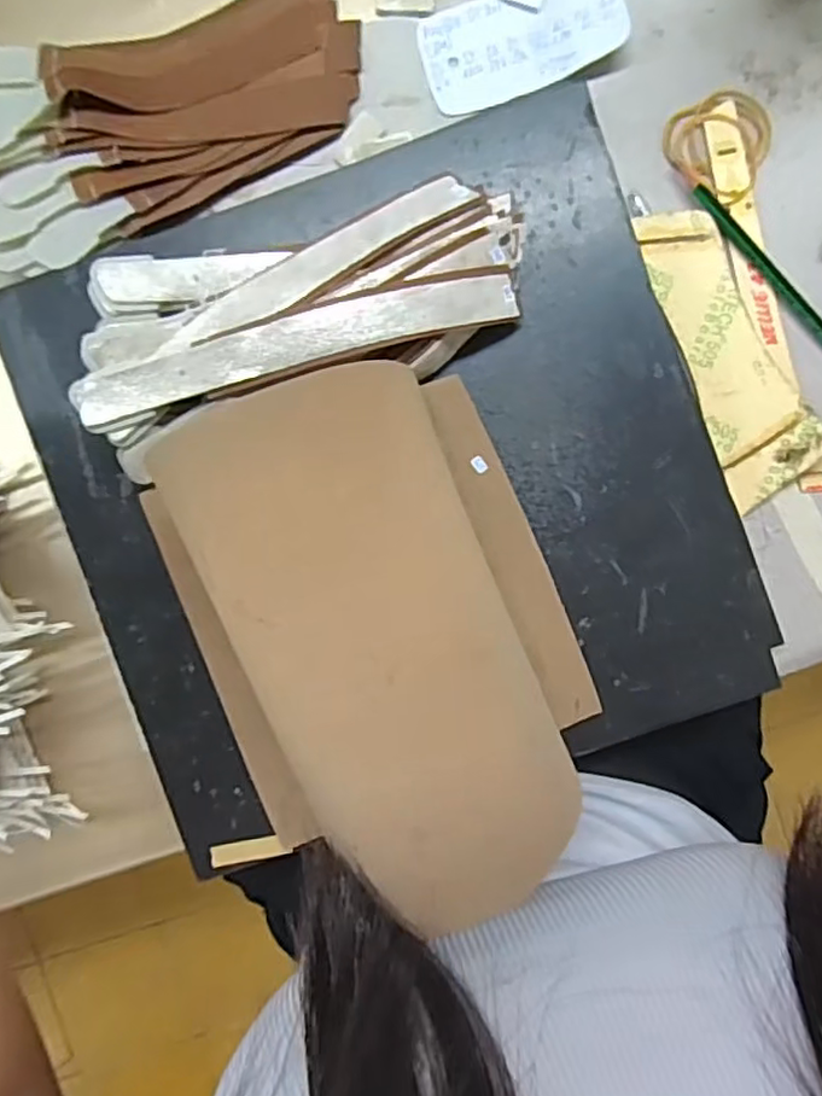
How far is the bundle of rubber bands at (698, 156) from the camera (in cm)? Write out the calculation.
Opposite edges: (730, 89), (730, 203)
True size ≈ 5.9 cm
Apparent size = 203 - 89 = 114 px
Focal length ≈ 730 px
Distance from the camera = focal length × true size / apparent size = 730 × 5.9 / 114 = 37.8 cm
